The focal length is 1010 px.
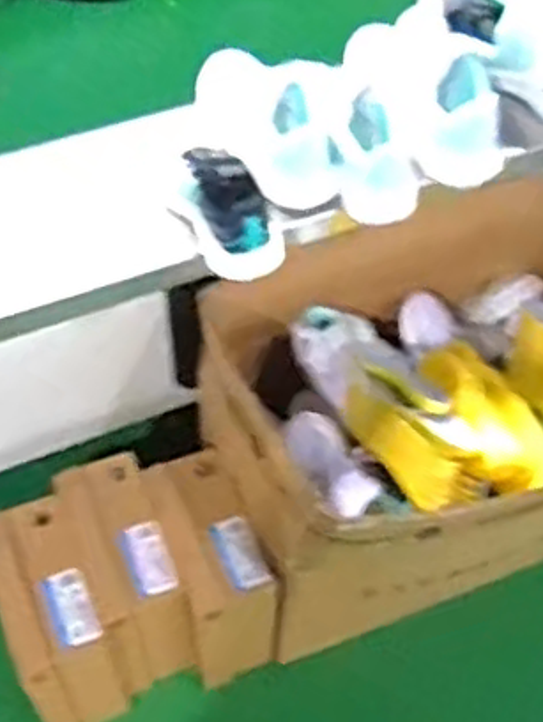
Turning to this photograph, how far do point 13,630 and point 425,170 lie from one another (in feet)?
2.733

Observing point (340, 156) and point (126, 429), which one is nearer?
point (340, 156)

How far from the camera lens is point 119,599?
1.381 metres

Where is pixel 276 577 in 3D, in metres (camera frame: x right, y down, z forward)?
(0.008, 0.301, 1.385)

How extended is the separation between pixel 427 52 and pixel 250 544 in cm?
68.0

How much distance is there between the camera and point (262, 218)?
1.069 m

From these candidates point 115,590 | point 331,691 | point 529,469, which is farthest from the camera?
point 331,691

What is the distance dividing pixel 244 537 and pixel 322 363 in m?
0.284

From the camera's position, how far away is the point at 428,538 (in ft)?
4.153

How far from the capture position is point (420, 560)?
133.6 cm

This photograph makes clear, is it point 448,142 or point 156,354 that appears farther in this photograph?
point 156,354

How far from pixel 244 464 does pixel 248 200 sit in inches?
19.03

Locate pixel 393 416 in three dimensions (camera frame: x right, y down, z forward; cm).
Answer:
(16.2, 7.4, 132.0)

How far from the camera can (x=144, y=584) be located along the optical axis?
137.9 centimetres

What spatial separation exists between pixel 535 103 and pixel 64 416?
0.809 metres

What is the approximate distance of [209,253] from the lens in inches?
43.61

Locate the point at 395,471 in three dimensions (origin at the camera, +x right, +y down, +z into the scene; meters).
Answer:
(0.163, 0.145, 1.305)

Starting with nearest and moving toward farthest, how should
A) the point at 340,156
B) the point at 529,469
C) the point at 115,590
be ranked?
the point at 340,156, the point at 529,469, the point at 115,590

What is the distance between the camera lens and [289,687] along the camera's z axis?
5.129 ft

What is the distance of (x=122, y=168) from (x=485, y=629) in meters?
0.945

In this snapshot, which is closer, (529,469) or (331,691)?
(529,469)

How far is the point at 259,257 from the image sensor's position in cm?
109.5

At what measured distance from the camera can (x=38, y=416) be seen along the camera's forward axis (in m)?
1.509
